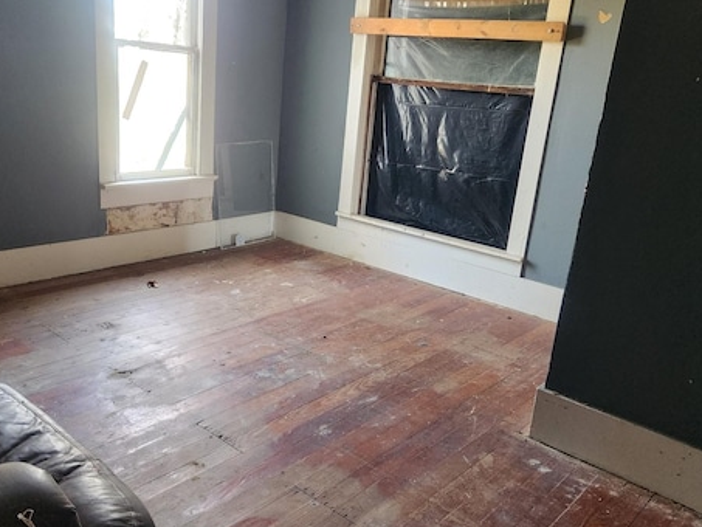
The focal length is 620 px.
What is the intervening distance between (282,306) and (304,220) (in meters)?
1.33

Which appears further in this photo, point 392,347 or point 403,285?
point 403,285

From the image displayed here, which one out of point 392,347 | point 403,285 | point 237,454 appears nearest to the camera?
point 237,454

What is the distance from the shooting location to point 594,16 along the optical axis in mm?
3202

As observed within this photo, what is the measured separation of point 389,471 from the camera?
2.06 m

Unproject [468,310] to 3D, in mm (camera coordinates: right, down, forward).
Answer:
(675, 274, 3622)

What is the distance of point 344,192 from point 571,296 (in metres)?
2.38

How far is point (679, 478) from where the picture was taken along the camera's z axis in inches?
80.0

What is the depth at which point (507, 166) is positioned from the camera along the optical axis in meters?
3.63

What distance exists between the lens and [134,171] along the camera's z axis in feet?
12.6

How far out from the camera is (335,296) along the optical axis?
3.65 m

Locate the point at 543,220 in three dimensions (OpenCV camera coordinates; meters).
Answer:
(1.07, -0.24, 3.54)

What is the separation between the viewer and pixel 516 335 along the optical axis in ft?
10.9

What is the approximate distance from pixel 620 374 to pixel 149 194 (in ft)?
9.56

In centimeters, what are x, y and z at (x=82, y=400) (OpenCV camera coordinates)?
(-102, 52, 229)

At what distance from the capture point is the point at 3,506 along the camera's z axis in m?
0.82

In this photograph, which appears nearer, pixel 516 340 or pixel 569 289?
pixel 569 289

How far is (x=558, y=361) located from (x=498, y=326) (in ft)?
3.94

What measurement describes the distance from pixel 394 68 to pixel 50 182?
2.21 meters

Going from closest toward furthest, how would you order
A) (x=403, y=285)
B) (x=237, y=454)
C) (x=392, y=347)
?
1. (x=237, y=454)
2. (x=392, y=347)
3. (x=403, y=285)

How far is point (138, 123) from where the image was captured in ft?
12.6

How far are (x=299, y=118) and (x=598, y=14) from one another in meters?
2.10

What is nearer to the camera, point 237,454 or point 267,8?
point 237,454
